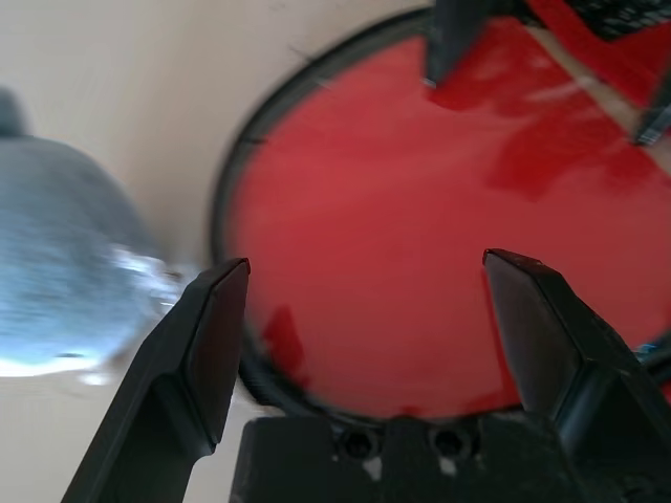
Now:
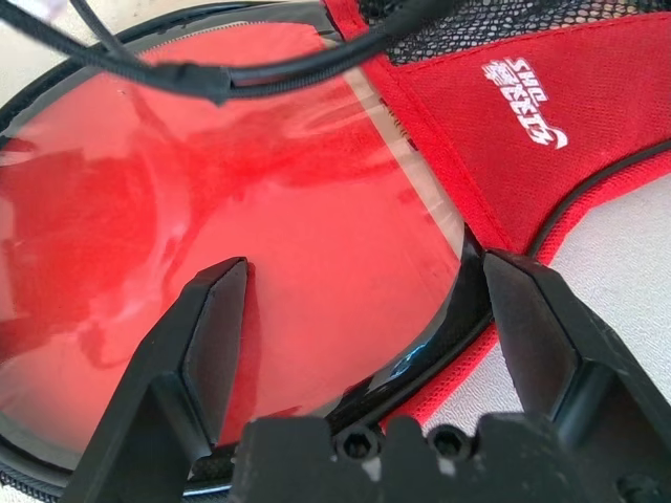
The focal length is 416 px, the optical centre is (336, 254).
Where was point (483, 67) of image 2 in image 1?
out of view
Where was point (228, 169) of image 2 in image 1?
[457, 184]
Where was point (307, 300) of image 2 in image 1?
hidden
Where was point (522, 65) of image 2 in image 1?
out of view
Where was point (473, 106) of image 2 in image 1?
out of view
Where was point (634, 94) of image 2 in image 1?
out of view
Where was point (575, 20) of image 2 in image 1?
out of view
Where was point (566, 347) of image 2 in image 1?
on the gripper
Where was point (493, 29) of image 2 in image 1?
out of view
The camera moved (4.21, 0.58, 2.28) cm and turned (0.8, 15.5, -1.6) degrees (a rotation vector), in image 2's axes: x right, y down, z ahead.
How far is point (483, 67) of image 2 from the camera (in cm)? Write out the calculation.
In image 1: out of view, so can't triangulate
Depth ≈ 15.9 cm
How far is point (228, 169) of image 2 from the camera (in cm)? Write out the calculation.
In image 1: (457, 184)
Lens distortion: small
Without the rotation = (457, 184) rotated by (-0.8, -15.5, 1.6) degrees = (343, 194)
Shift in x = 343 - 228 = 115 px
Pixels from centre = 343 - 336 = 7 px
Depth = (focal length × move right - pixels from centre × move ahead) / shift = (416 × 4.21 - 7 × 2.28) / 115 = (1751.36 - 15.96) / 115 = 1735.4 / 115 = 15.1 cm
